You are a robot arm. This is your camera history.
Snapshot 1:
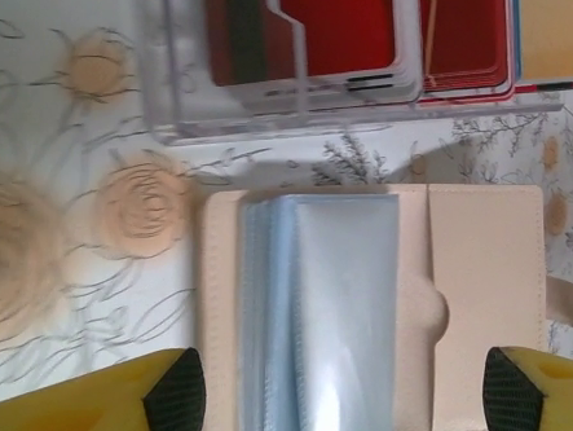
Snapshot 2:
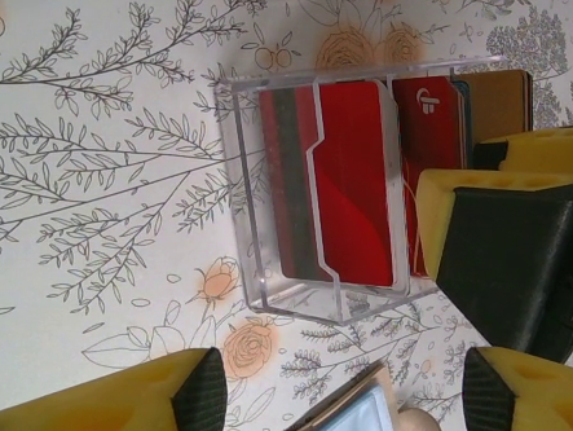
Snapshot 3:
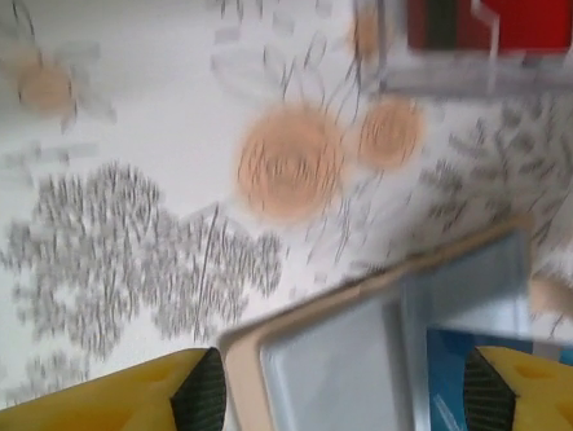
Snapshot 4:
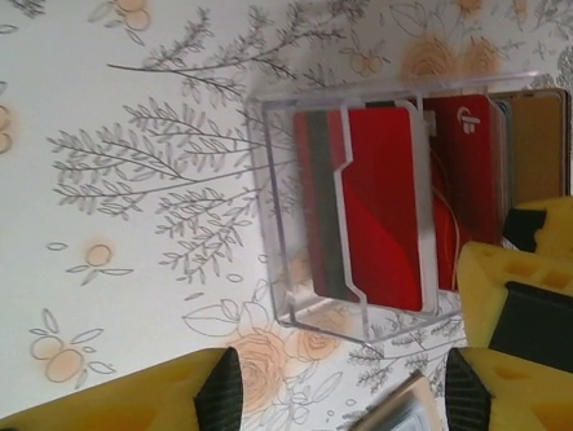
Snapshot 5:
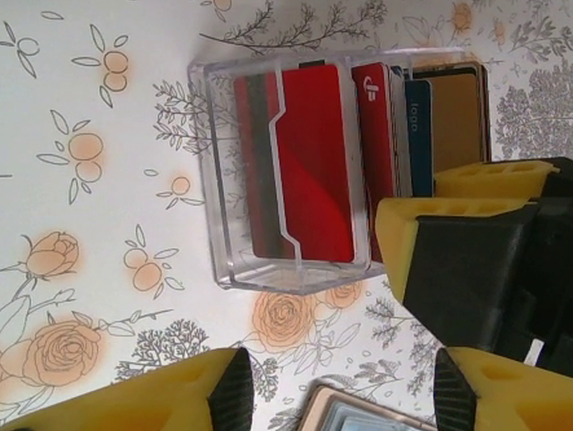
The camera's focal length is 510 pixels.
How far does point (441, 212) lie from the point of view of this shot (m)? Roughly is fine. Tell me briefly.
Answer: That's 0.17 meters.
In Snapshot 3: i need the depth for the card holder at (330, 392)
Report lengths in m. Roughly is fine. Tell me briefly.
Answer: It's about 0.21 meters away.
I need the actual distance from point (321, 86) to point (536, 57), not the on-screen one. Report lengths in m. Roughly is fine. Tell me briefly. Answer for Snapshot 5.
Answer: Somewhere around 0.27 meters.
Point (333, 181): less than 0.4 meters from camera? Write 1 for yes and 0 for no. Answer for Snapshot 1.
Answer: 1
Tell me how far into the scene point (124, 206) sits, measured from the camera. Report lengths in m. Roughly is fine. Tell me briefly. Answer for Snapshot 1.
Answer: Roughly 0.14 meters.
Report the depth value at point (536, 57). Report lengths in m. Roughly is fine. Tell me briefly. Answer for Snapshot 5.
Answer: Roughly 0.39 meters from the viewpoint.
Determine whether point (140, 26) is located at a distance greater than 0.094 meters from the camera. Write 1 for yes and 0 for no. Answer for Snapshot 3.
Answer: 1
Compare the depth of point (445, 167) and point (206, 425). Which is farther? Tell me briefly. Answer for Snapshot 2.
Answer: Probably point (445, 167).
